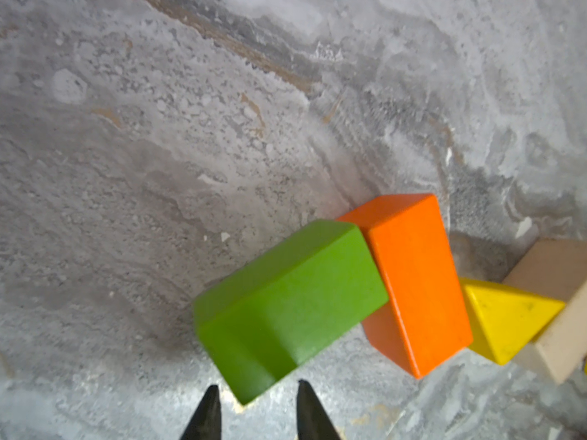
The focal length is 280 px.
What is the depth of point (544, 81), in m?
0.138
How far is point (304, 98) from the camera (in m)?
0.110
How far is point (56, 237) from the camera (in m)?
0.094
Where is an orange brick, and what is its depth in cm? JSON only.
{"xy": [420, 329], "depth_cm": 10.2}
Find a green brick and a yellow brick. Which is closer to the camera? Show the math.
Green brick: pixel (289, 303), depth ≈ 8.8 cm
Yellow brick: pixel (509, 314), depth ≈ 11.2 cm
Depths: 8.8 < 11.2
Answer: green brick
